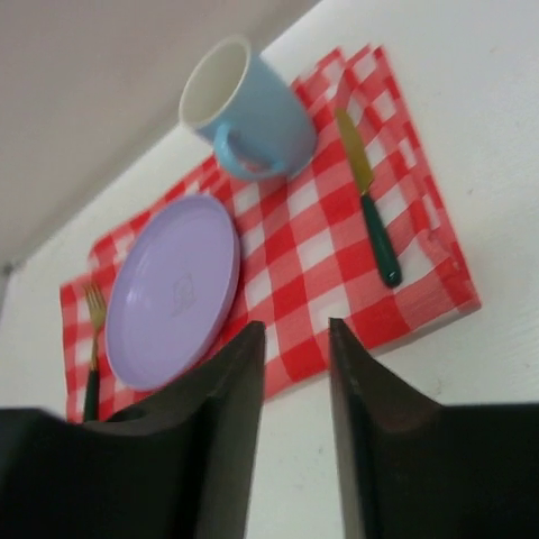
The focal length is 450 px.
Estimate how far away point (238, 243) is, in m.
0.395
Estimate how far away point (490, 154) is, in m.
0.299
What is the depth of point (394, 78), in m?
0.373
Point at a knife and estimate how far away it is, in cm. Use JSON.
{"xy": [385, 258], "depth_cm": 29.2}
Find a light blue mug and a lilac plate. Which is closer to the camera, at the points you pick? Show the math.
Light blue mug: at (236, 101), depth ~ 32.3 cm
Lilac plate: at (176, 283), depth ~ 45.7 cm
Depths: 32.3 < 45.7
Answer: light blue mug
